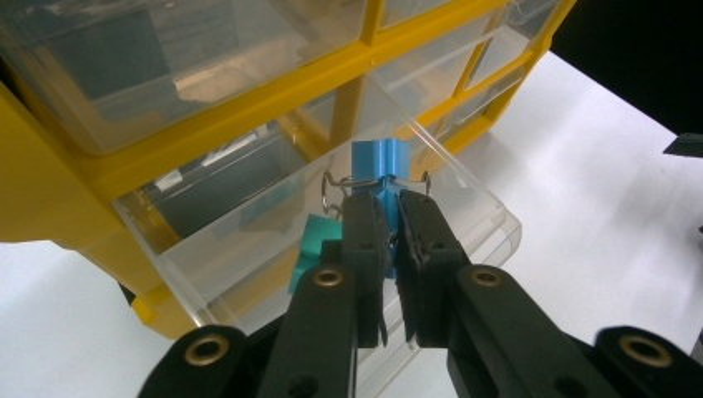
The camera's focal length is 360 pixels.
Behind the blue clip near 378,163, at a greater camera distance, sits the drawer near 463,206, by 3 cm.
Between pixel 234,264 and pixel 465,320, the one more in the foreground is pixel 465,320.
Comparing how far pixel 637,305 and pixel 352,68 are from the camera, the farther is pixel 637,305.
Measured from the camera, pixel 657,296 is 37 cm away.
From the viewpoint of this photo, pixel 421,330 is 8 cm away.
